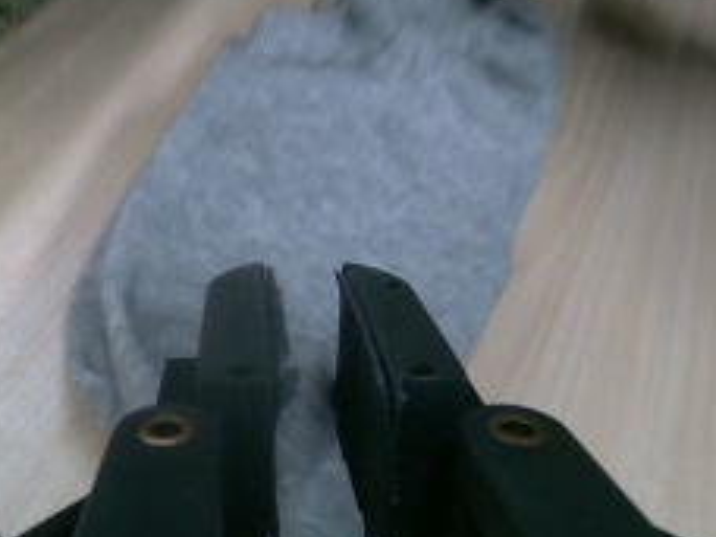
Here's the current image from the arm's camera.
- the spot at (130, 340) z-depth (cm): 9.7
- larger camera distance the spot at (312, 193) or the spot at (26, 303): spot at (312, 193)
- the spot at (657, 447) vs the spot at (645, 208) closest: spot at (657, 447)
- the spot at (670, 350) camera range (cm): 18.2
- the spot at (478, 277) range from camera (cm): 15.8
